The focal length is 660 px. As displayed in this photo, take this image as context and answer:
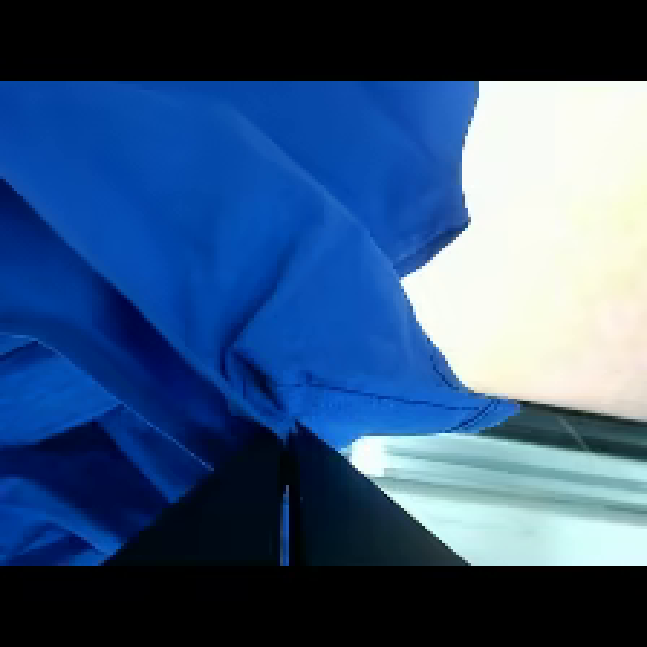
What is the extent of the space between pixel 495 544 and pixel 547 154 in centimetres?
25.1

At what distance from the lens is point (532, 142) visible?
0.338 m

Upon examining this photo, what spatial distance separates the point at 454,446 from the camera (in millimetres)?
415

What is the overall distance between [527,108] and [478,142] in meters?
0.028

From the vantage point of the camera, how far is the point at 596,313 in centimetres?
37.9

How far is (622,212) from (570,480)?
174 mm

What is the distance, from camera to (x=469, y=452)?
1.370 feet

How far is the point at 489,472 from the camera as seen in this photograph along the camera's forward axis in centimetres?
42.4

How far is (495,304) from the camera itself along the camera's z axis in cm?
37.5

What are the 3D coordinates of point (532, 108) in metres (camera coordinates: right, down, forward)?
(0.125, -0.124, 0.331)

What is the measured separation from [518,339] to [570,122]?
0.119 meters

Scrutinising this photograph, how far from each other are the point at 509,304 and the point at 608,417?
0.105 meters

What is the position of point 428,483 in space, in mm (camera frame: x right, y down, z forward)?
(95, 81, 424)

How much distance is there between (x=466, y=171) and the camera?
0.342 m

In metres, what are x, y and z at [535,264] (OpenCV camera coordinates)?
(0.140, -0.051, 0.365)

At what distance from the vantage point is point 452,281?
14.50 inches

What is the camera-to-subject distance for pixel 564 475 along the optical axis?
0.427 metres

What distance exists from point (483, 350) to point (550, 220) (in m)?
0.080
